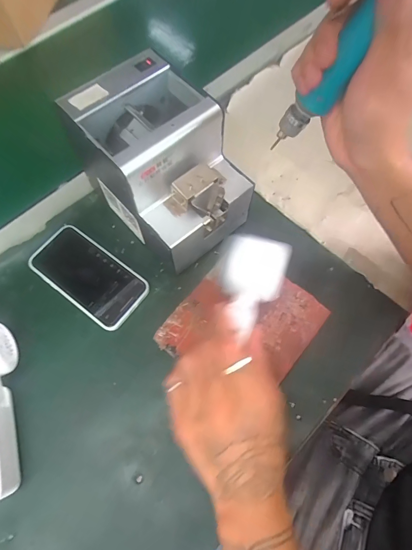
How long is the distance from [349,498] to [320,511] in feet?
0.13

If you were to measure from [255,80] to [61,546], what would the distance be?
0.65 metres

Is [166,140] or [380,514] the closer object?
[166,140]

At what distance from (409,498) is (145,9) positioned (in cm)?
155.2

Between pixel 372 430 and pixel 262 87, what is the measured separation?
0.53m

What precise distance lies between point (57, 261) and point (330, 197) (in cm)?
37.3

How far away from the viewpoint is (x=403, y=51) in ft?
0.77

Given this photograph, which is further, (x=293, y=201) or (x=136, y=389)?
(x=293, y=201)

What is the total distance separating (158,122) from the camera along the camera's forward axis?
1.329 ft

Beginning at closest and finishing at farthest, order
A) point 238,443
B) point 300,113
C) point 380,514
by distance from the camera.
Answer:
1. point 238,443
2. point 300,113
3. point 380,514

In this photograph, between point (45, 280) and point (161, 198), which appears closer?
point (161, 198)

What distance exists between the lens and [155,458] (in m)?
0.34

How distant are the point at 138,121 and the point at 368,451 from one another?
485 millimetres

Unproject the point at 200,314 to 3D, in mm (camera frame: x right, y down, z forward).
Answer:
(-6, 41, 354)

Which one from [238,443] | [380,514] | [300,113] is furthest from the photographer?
[380,514]

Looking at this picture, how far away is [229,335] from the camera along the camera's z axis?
27.5 cm

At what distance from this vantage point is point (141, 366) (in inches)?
14.78

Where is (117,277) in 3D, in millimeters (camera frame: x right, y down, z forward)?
(-109, 3, 413)

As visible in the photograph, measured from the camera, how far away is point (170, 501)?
1.084 ft

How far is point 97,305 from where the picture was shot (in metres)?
0.40

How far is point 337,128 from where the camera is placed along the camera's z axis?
0.28 m

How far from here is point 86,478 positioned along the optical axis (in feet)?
1.11

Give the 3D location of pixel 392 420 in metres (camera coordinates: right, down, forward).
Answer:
(0.250, 0.195, 0.453)
